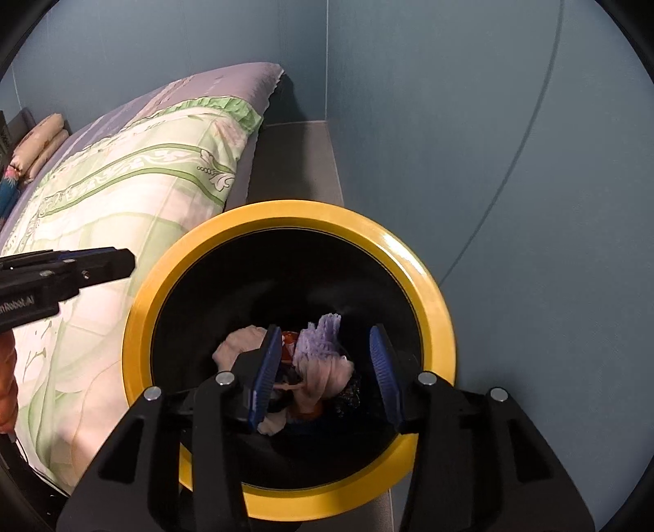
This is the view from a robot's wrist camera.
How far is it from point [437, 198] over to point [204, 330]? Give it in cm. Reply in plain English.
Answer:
I get 31.4 cm.
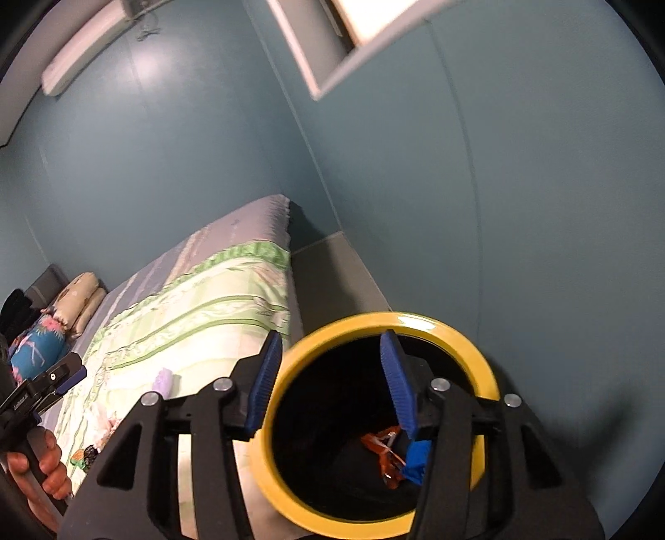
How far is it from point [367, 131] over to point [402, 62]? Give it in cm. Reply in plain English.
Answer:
I get 23.2 cm.
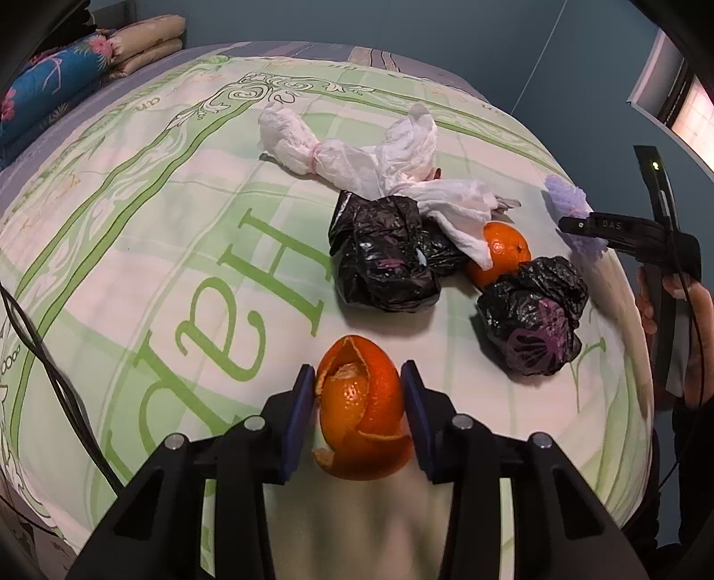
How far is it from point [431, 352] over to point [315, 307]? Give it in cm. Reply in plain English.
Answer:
I get 6.8 cm.
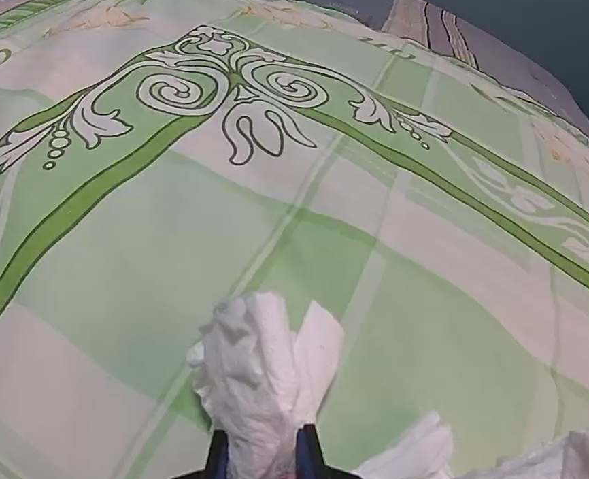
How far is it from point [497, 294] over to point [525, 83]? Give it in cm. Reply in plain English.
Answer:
I get 77.3 cm.
